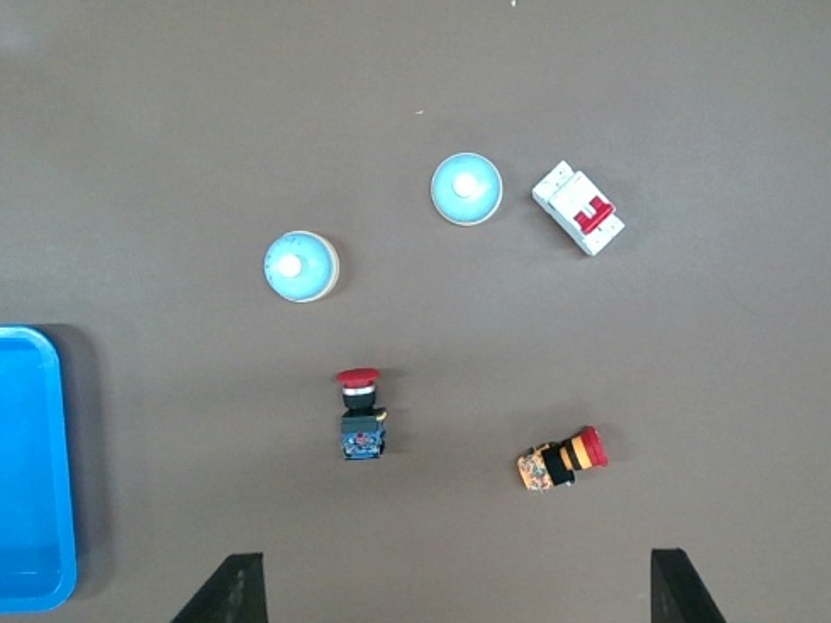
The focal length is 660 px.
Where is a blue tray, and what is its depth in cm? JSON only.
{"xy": [16, 566], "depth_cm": 62.1}
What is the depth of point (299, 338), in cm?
60.6
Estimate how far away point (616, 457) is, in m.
0.610
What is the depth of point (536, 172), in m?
0.593
